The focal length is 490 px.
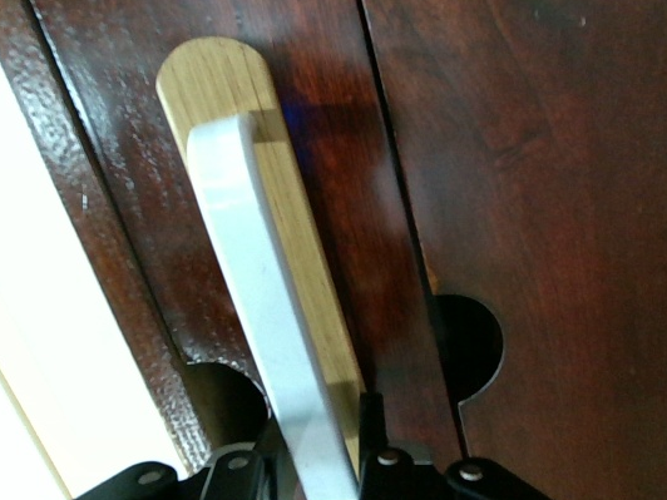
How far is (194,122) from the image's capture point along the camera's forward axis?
0.130 metres

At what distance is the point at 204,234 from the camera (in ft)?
0.474

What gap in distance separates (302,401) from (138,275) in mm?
63

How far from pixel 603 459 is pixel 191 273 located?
161 millimetres

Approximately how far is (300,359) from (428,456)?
0.064 metres

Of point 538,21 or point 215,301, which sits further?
point 215,301

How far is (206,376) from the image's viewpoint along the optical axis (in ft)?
0.528

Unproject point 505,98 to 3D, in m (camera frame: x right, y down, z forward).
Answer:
(0.049, -0.043, 0.134)

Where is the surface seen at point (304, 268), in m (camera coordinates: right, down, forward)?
(-0.008, 0.005, 0.143)

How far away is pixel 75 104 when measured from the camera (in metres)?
0.132

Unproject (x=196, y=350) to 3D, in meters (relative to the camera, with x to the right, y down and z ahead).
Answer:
(-0.043, 0.032, 0.157)

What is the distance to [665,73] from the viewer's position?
5.22 inches

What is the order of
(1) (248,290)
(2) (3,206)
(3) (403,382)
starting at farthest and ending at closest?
(3) (403,382), (2) (3,206), (1) (248,290)

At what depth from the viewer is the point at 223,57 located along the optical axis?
0.126m

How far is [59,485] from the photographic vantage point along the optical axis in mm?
172

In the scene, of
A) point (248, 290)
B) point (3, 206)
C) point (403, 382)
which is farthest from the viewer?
point (403, 382)

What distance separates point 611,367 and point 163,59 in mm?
170

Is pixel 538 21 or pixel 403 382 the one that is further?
pixel 403 382

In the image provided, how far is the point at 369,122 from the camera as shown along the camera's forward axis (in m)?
0.135

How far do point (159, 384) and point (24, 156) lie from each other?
0.255 feet

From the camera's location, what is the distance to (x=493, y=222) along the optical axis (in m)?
0.145

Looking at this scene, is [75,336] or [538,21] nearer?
[538,21]

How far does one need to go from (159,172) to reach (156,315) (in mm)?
44
